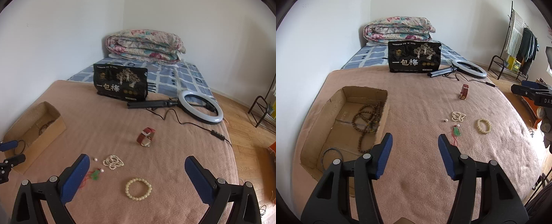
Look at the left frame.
Query: does the blanket located at (116, 122) sit further than 81cm away from the lens
Result: No
Query: Guess how far the snack bag located at (120, 82) is from the lens.
Result: Looks like 45.5cm.
Query: Let me know whether pixel (79, 94) is farther from the camera than 30cm.
Result: Yes
